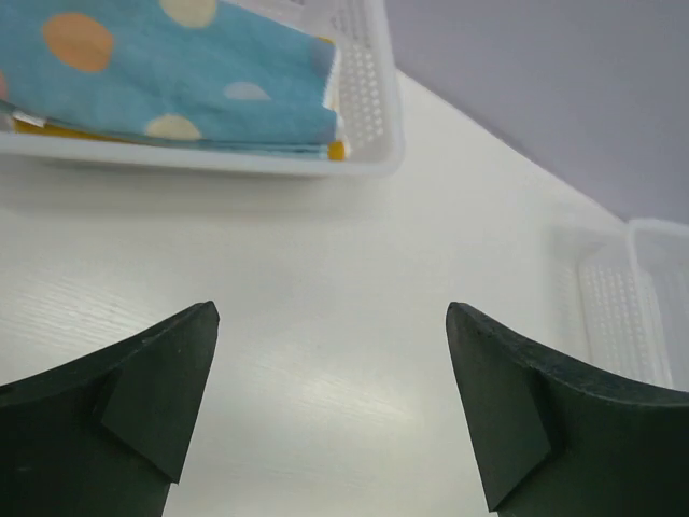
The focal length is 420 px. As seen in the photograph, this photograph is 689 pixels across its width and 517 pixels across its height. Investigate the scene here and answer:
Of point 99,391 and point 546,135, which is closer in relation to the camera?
point 99,391

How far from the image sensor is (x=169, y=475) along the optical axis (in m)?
0.111

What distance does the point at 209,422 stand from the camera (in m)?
0.361

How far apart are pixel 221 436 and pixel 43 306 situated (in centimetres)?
17.6

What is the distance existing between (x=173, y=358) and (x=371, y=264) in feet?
1.189

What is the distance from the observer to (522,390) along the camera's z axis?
0.088 metres

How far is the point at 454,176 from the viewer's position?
1.816ft

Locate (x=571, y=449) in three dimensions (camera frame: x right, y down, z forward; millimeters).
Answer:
(37, 31, 69)

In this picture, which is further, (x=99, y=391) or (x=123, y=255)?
(x=123, y=255)

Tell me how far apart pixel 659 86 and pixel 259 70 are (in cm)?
43.3

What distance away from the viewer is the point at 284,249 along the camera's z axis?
0.424 meters

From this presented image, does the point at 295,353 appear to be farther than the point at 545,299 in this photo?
No

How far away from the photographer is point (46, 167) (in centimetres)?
34.2

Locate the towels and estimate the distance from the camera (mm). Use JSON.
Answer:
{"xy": [162, 75], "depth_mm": 306}

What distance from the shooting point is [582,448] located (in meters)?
0.066

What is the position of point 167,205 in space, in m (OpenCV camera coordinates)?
(-0.164, -0.054, 0.381)

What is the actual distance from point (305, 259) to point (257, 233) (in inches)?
2.14

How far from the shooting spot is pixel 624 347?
1.825ft
